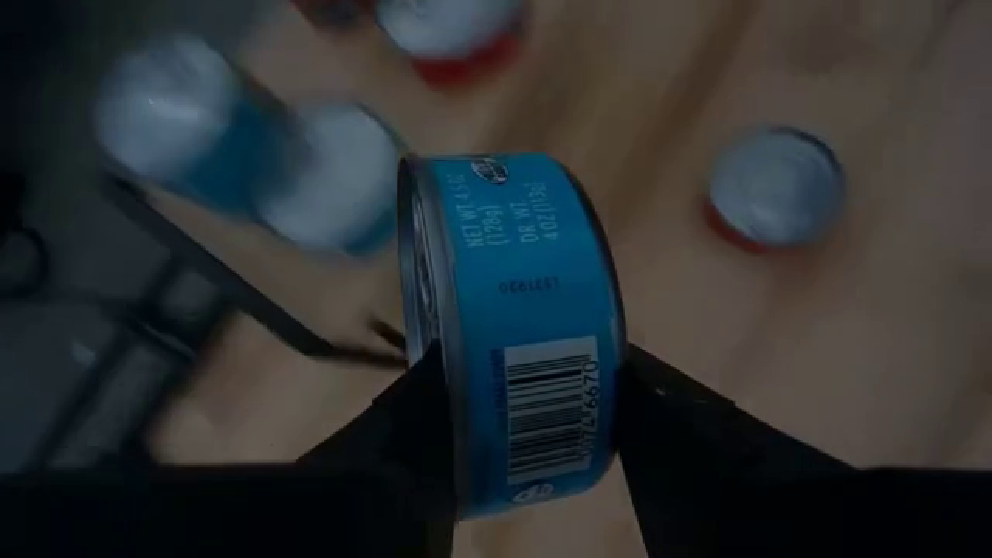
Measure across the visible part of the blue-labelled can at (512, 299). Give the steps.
Physical size ≈ 7.0 cm
Endpoints: (500, 155), (530, 502)
Size in the image = sqrt((530 - 500)^2 + (502 - 155)^2) = 348 px
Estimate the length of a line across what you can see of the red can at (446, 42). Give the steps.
Physical size ≈ 7.2 cm
Endpoints: (394, 42), (518, 42)
Size in the image = 518 - 394 = 124 px
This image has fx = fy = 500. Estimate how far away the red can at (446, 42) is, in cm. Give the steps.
Depth = focal length * physical size / size in the image = 500 * 7.2 / 124 = 29.0 cm
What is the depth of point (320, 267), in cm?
28.2
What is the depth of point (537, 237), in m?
0.092
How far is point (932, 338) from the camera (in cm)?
32.1
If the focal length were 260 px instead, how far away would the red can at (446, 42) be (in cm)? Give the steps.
Depth = focal length * physical size / size in the image = 260 * 7.2 / 124 = 15.1 cm
